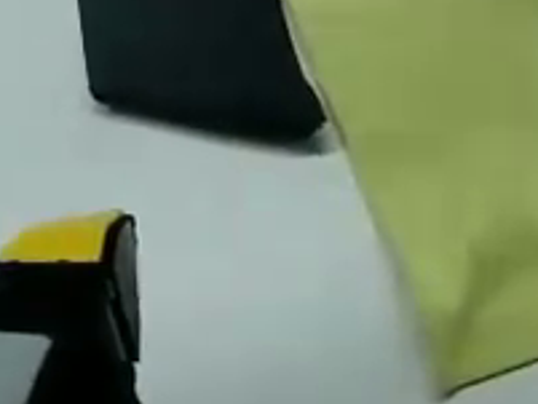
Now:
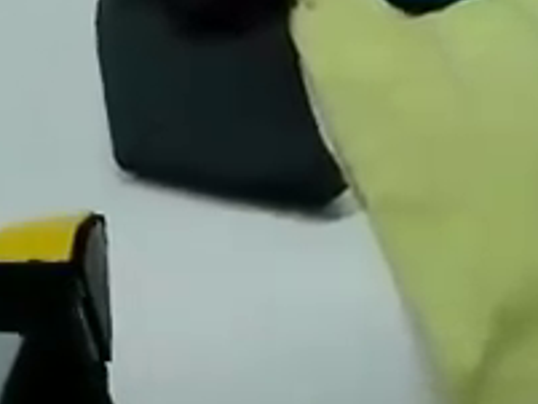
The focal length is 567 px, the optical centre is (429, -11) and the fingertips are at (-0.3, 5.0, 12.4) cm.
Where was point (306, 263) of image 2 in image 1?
[284, 199]
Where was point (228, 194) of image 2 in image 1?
[205, 126]
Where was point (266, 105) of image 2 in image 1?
[245, 39]
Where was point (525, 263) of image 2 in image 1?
[508, 204]
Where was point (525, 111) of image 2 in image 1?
[509, 50]
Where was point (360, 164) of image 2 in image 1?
[340, 99]
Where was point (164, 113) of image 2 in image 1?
[142, 47]
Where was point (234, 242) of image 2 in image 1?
[212, 176]
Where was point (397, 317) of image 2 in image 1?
[377, 255]
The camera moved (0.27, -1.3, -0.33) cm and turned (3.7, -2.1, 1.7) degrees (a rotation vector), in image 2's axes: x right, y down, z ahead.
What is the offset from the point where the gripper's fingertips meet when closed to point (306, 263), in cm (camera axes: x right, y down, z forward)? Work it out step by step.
In image 1: (284, 199)
Lens distortion: too large to triangulate
Depth ≈ 19.3 cm
Right of the camera ≈ -4.7 cm
Down from the camera ≈ 10.4 cm
Offset = (right, down, depth) - fingertips = (-4.7, 10.4, 19.3) - (-0.3, 5.0, 12.4) = (-4.4, 5.4, 6.9) cm
Would closing now pinch that exact spot? no
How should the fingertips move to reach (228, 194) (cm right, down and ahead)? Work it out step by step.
In image 1: (205, 126)
Lens distortion: too large to triangulate
Depth ≈ 21.3 cm
Right of the camera ≈ -8.3 cm
Down from the camera ≈ 8.5 cm
Offset = (right, down, depth) - fingertips = (-8.3, 8.5, 21.3) - (-0.3, 5.0, 12.4) = (-8.0, 3.5, 8.9) cm
Would closing now pinch that exact spot? no
